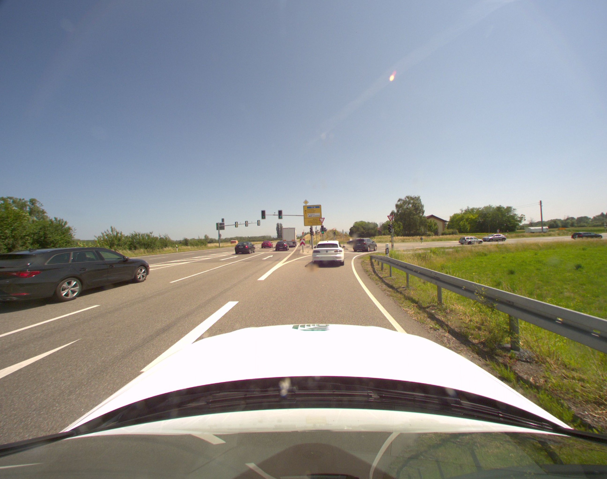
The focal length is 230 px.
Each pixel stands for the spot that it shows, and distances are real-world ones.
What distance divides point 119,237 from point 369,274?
3370 centimetres

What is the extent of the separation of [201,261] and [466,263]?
25108 mm

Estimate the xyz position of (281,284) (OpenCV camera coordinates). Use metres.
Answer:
(-0.91, 1.58, 7.84)

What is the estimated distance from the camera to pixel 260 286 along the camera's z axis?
7.40 meters

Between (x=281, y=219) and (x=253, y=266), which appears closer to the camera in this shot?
(x=253, y=266)

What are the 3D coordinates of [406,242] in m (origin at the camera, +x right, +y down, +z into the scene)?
(22.85, 1.05, 52.31)

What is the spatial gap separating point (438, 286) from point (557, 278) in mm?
17205

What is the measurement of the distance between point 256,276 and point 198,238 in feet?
154

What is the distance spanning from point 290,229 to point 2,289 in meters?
40.2

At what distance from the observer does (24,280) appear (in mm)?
5177

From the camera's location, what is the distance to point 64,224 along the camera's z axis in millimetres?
20101

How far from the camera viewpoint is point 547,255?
2621cm

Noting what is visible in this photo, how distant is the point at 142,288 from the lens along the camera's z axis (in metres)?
7.80

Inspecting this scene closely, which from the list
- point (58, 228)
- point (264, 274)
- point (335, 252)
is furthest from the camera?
point (58, 228)

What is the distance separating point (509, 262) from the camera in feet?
73.2

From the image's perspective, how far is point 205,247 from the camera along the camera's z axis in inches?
1945

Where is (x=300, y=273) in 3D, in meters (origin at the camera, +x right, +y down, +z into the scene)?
(-0.33, 1.57, 10.33)

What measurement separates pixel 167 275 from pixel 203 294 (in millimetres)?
5341

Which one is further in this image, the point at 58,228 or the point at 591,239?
the point at 591,239

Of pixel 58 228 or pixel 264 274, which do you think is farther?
pixel 58 228

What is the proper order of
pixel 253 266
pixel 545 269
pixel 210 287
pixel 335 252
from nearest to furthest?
pixel 210 287
pixel 335 252
pixel 253 266
pixel 545 269

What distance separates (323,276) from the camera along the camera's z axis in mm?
9446

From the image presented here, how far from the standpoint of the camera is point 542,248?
32.3 metres
